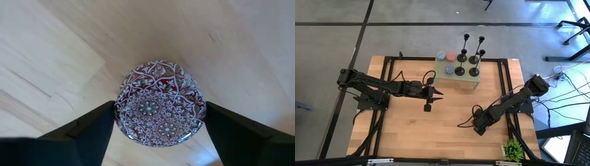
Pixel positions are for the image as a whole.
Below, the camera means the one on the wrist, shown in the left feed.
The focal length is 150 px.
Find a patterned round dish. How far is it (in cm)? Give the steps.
Pixel: (160, 103)
Opposite edges: (115, 104), (205, 104)
Size in pixels = 205 - 115 = 90 px
Actual size ~ 5.7 cm
Distance from the camera = focal length * actual size / size in pixels = 150 * 5.7 / 90 = 9.5 cm
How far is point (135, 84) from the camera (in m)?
0.092
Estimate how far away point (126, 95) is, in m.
0.093
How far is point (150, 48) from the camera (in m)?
0.115
